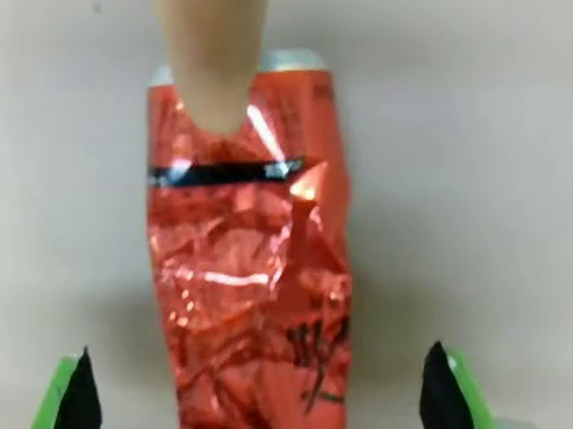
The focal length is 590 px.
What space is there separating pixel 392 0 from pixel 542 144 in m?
0.069

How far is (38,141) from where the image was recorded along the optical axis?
19.2 centimetres

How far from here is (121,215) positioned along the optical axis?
0.638 ft

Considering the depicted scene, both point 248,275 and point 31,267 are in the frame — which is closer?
point 248,275

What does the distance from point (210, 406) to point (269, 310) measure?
0.030 metres

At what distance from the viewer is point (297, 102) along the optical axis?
147 millimetres

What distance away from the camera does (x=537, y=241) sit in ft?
0.634

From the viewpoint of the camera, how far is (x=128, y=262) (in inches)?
7.73

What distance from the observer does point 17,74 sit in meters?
0.189

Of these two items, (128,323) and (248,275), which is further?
(128,323)

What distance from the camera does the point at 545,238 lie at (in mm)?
193

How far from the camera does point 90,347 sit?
0.657 ft

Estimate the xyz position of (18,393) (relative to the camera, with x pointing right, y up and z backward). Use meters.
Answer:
(-0.099, -0.068, -0.203)

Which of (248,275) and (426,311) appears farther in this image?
(426,311)

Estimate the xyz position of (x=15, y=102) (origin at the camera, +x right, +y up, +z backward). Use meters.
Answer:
(-0.092, 0.039, -0.190)

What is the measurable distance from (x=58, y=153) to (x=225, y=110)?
0.082 metres

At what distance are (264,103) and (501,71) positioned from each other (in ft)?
0.295

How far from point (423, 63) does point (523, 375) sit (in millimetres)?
113

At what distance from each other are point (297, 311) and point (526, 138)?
0.097m

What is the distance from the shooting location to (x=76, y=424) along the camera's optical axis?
0.130 metres

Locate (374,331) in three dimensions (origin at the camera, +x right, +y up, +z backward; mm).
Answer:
(30, -39, -198)
